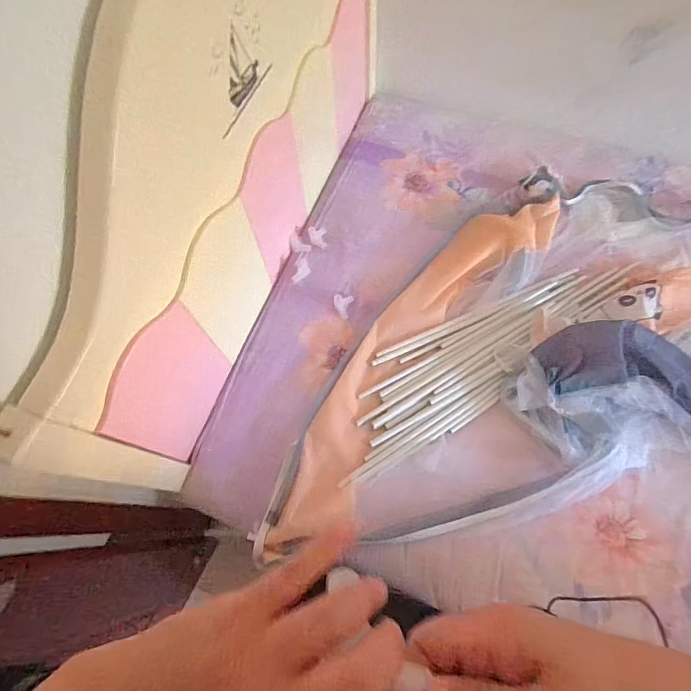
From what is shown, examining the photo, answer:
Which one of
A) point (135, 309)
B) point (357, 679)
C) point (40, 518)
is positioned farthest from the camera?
point (40, 518)

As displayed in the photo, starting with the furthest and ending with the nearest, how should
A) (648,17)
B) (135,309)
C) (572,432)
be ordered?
(648,17) > (572,432) > (135,309)

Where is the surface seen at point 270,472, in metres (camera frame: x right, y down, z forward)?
(-0.163, 0.276, 0.899)

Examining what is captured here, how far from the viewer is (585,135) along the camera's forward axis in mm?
1287

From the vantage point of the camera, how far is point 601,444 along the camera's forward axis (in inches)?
34.48

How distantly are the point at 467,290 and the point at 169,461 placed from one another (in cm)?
81.1

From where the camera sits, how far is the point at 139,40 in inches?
19.34

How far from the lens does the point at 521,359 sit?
38.22 inches

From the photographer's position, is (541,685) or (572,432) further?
(572,432)

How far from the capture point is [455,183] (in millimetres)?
1237

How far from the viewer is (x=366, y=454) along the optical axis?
3.012 ft

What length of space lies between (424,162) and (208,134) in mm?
786

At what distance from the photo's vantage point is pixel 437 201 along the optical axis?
121.2 centimetres

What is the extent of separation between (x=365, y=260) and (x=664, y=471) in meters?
0.84

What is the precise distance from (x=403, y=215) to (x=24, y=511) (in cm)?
107.7

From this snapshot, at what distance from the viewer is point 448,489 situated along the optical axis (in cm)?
90.0

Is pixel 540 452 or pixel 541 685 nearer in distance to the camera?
pixel 541 685

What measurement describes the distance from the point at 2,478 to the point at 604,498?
1.08m

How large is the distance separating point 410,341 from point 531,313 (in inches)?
12.18

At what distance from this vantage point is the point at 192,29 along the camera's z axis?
579 mm

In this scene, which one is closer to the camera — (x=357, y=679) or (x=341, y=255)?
(x=357, y=679)

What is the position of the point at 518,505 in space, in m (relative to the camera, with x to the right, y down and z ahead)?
(0.367, 0.341, 0.881)

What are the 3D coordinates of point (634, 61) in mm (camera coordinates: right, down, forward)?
(800, -787, 1147)
